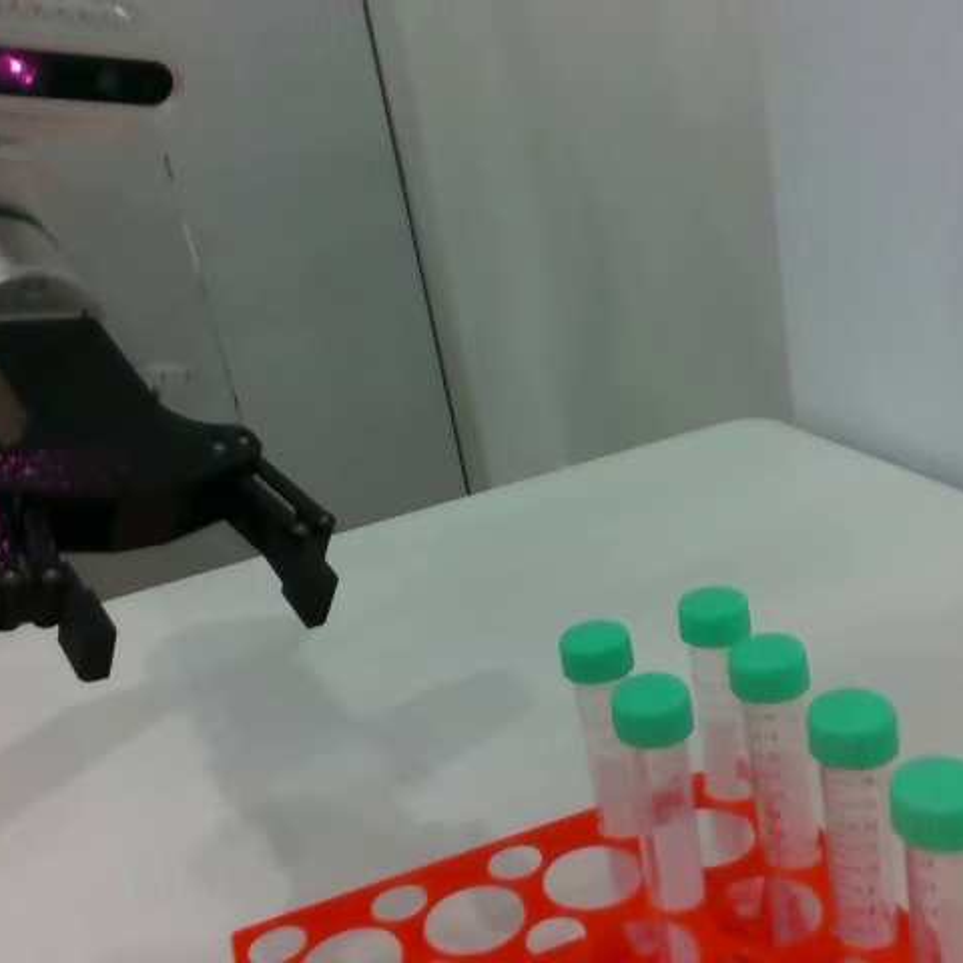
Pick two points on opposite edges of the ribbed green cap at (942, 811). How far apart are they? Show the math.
Actual size ≈ 2.1 cm
Endpoints: (942, 757), (942, 851)
Apparent size = 851 − 757 = 94 px
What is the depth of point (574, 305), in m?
1.319
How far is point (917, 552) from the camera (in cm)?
63.3
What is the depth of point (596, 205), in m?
1.209
